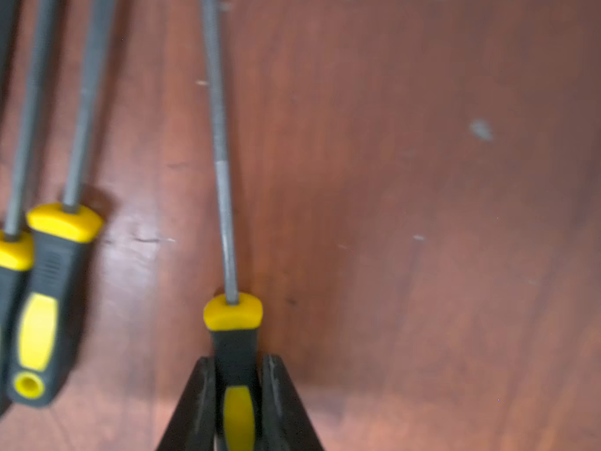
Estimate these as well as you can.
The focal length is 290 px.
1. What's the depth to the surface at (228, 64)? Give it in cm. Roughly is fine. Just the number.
7
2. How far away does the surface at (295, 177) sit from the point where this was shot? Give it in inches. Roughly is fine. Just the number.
3
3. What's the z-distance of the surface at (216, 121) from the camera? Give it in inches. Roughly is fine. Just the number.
3
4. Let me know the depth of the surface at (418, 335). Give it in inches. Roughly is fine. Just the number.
4
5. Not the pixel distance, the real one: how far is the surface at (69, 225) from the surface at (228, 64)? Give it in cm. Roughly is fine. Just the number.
6
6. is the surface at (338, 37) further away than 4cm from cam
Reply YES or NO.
YES
